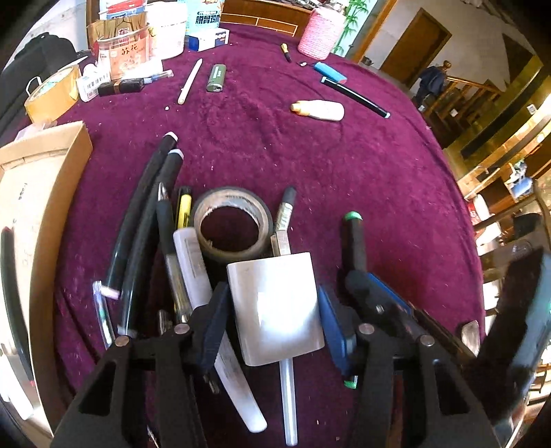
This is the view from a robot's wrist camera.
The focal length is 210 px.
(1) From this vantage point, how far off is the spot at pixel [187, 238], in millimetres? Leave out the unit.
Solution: 117
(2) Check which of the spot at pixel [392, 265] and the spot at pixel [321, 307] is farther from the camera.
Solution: spot at pixel [392, 265]
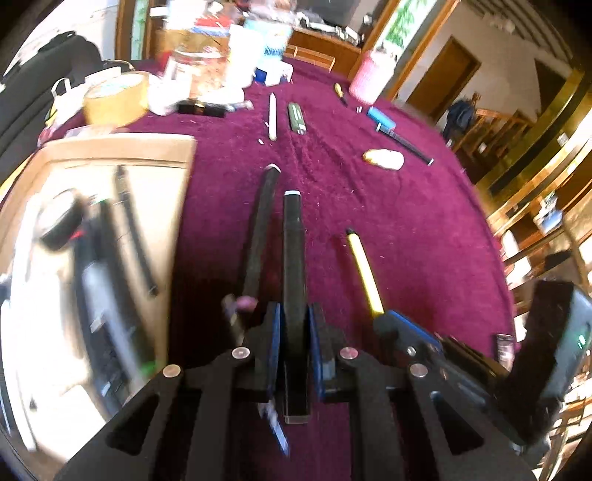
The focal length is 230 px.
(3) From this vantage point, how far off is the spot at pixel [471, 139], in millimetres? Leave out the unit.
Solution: 2255
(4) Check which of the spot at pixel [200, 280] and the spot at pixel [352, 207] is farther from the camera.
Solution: spot at pixel [352, 207]
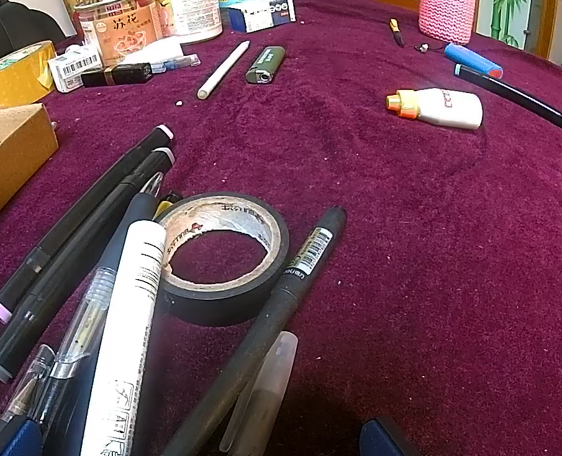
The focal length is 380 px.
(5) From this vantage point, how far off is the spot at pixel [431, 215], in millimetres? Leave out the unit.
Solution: 186
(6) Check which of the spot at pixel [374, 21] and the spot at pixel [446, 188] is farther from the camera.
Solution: spot at pixel [374, 21]
